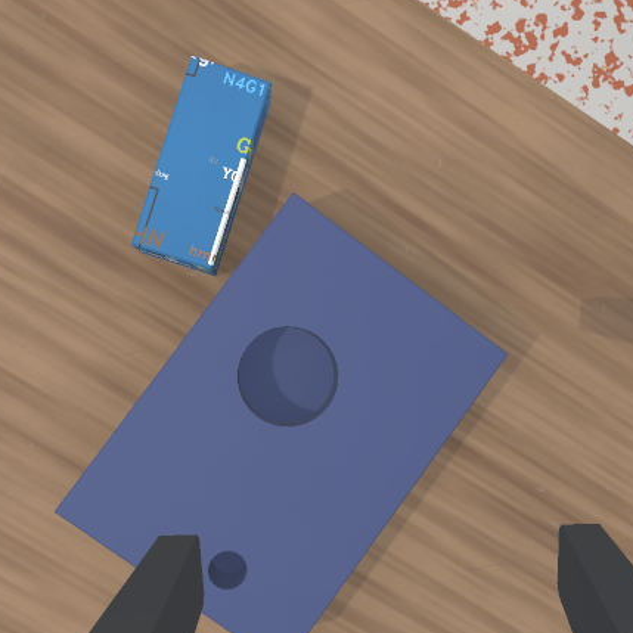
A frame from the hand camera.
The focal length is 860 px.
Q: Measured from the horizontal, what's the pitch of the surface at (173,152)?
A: 0 degrees
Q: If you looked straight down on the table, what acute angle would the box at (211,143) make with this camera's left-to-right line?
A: 73 degrees
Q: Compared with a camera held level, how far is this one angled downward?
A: 86 degrees
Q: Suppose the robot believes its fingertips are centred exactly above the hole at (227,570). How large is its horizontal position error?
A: 6 cm
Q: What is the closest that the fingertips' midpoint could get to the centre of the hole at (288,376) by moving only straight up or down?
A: 2 cm
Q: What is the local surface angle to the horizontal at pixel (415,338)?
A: 0 degrees
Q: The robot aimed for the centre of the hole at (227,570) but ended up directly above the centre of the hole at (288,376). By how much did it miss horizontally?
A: 7 cm
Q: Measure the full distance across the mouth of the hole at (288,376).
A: 4 cm
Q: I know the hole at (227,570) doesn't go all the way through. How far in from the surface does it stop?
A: 2 cm
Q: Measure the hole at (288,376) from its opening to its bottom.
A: 2 cm
